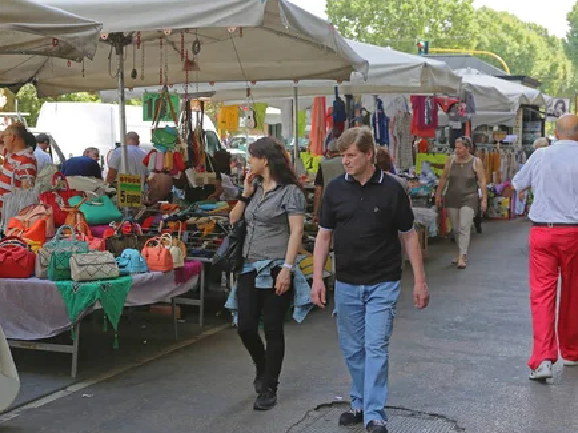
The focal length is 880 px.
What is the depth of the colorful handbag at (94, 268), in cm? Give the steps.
Opposite edges: (69, 268), (117, 264)
Real size: about 36.4 cm
Size in pixels = sqrt((117 - 69)^2 + (268 - 264)^2) = 48 px
Depth = focal length * real size / size in pixels = 880 * 36.4 / 48 = 667.3 cm
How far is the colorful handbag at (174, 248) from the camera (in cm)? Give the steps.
Opposite edges: (167, 232), (183, 266)
Real size: about 32.6 cm
Size in pixels = sqrt((183 - 167)^2 + (266 - 232)^2) = 38 px
Depth = focal length * real size / size in pixels = 880 * 32.6 / 38 = 754.9 cm
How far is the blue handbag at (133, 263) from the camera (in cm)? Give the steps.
Opposite edges: (116, 261), (146, 261)
Real size: about 24.2 cm
Size in pixels = 146 - 116 = 30 px
Depth = focal length * real size / size in pixels = 880 * 24.2 / 30 = 709.9 cm
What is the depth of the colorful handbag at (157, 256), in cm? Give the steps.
Opposite edges: (150, 238), (164, 272)
Real size: about 31.0 cm
Size in pixels = sqrt((164 - 150)^2 + (272 - 238)^2) = 37 px
Depth = focal length * real size / size in pixels = 880 * 31.0 / 37 = 737.3 cm
